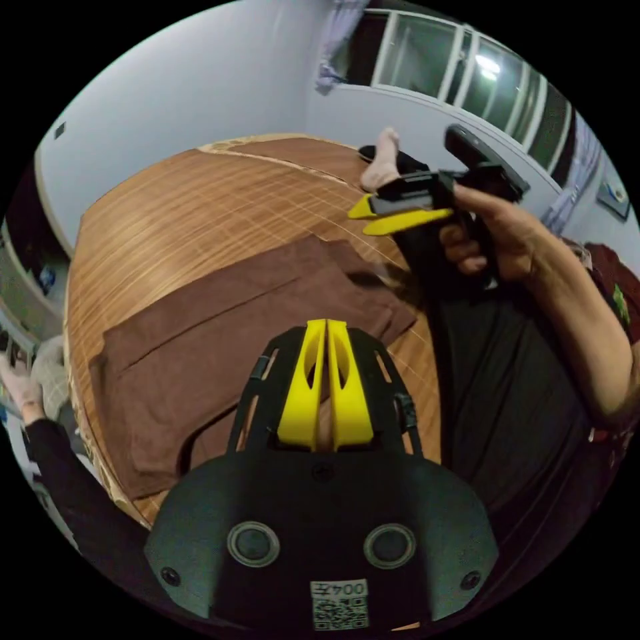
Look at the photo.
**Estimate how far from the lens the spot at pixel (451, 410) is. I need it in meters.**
0.222

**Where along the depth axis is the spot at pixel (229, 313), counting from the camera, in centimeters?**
22.9

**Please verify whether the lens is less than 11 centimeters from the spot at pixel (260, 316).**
No.

